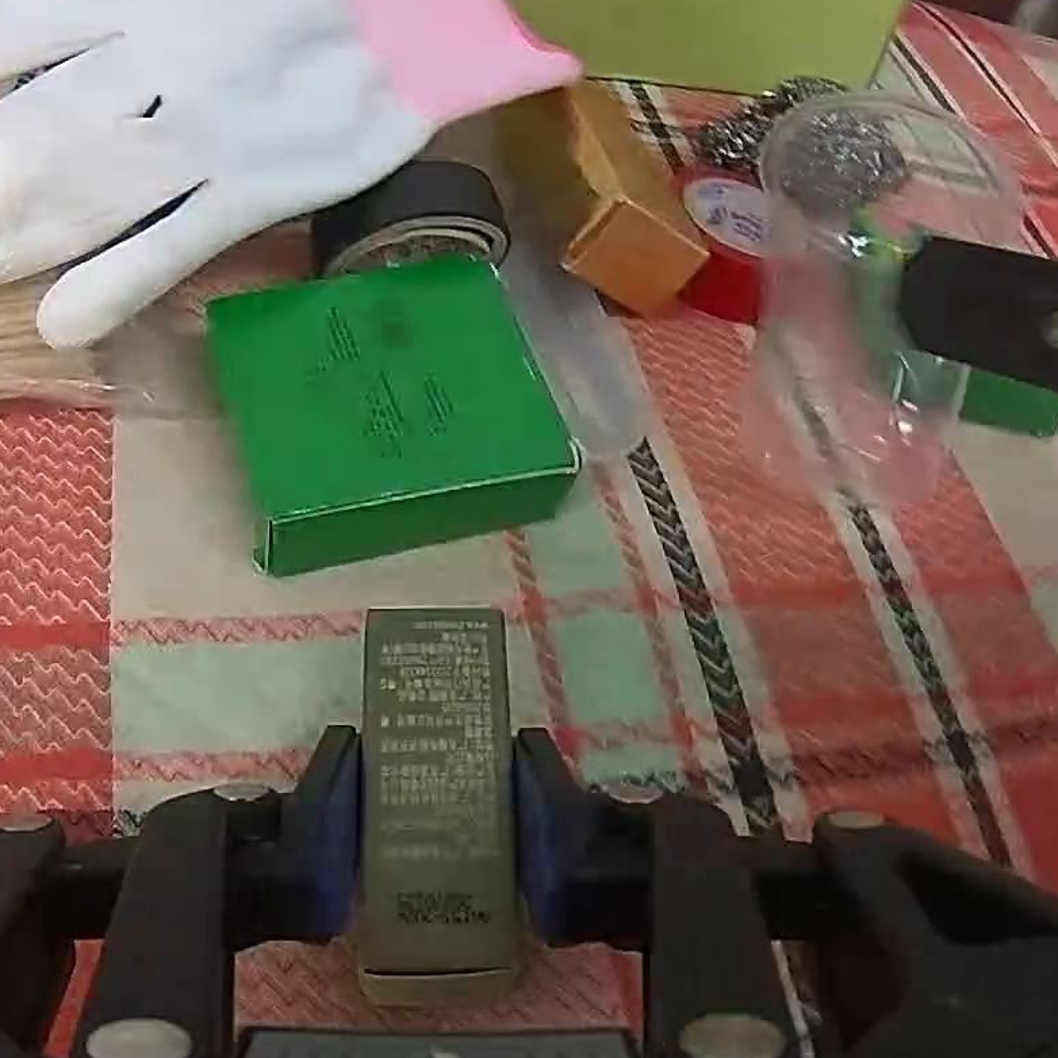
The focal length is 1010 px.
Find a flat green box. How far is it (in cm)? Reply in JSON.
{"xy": [387, 418], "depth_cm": 19.4}
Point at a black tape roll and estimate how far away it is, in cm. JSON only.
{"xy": [414, 215], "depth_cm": 21.5}
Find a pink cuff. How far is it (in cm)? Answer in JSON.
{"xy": [452, 43], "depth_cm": 23.5}
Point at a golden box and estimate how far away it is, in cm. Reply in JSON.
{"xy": [610, 188], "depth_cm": 22.4}
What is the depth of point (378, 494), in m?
0.184
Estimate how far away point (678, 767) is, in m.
0.174
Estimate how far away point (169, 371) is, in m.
0.215
